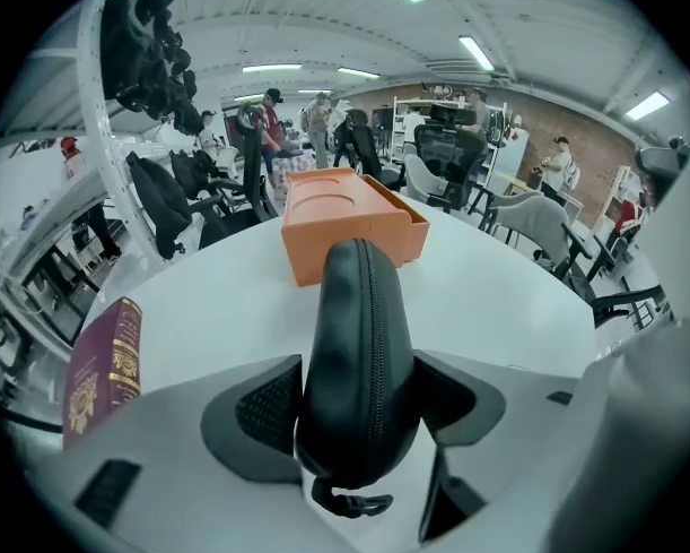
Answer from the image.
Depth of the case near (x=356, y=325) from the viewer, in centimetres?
9.8 cm.
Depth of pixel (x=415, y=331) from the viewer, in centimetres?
16.8 cm.
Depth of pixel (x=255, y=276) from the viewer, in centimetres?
23.4 cm.
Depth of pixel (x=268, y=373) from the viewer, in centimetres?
7.7 cm.
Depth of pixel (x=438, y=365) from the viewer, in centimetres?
7.9 cm.
